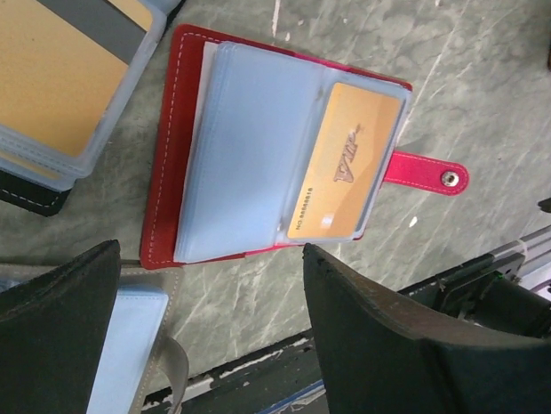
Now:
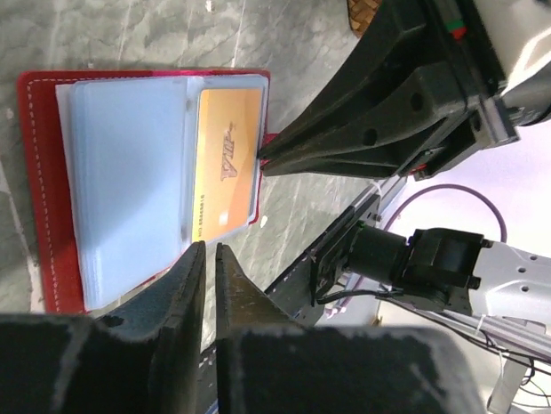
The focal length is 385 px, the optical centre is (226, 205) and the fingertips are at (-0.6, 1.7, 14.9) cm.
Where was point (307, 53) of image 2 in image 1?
[501, 74]
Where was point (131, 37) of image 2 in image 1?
[377, 8]
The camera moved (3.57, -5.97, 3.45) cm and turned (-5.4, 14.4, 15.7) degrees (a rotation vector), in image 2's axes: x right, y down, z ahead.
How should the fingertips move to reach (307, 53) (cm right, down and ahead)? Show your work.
In image 1: (501, 74)
Lens distortion: small
Without the rotation = (501, 74) rotated by (5.4, -14.4, -15.7) degrees = (339, -2)
Disparity in y = -2 − 53 = -55 px
Pixels from centre = -2 − 205 = -207 px
Depth = (focal length × move down − pixels from centre × move ahead) ÷ disparity = (385 × (-5.97) − (-207) × 3.45) ÷ (-55) = (-2298.45 − (-714.15)) ÷ (-55) = -1584.3 ÷ (-55) = 28.8 cm
Right of the camera = (x − centre x) × depth ÷ focal length = (307 − 226) × 28.8 ÷ 385 = 6.1 cm
Down from the camera = (y − centre y) × depth ÷ focal length = (53 − 205) × 28.8 ÷ 385 = -11.4 cm
Offset = (right, down, depth) − fingertips = (6.1, -11.4, 28.8) − (-0.6, 1.7, 14.9) = (6.7, -13.1, 13.9) cm
Between the fingers? no
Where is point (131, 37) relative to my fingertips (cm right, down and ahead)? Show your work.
In image 1: (377, 8)
Lens distortion: small
Without the rotation = (377, 8) rotated by (5.4, -14.4, -15.7) degrees = (217, -51)
Disparity in y = -51 − 37 = -88 px
Pixels from centre = -51 − 205 = -256 px
Depth = (focal length × move down − pixels from centre × move ahead) ÷ disparity = (385 × (-5.97) − (-256) × 3.45) ÷ (-88) = (-2298.45 − (-883.2)) ÷ (-88) = -1415.25 ÷ (-88) = 16.1 cm
Right of the camera = (x − centre x) × depth ÷ focal length = (131 − 226) × 16.1 ÷ 385 = -4.0 cm
Down from the camera = (y − centre y) × depth ÷ focal length = (37 − 205) × 16.1 ÷ 385 = -7.0 cm
Offset = (right, down, depth) − fingertips = (-4.0, -7.0, 16.1) − (-0.6, 1.7, 14.9) = (-3.4, -8.7, 1.2) cm
Between the fingers? no
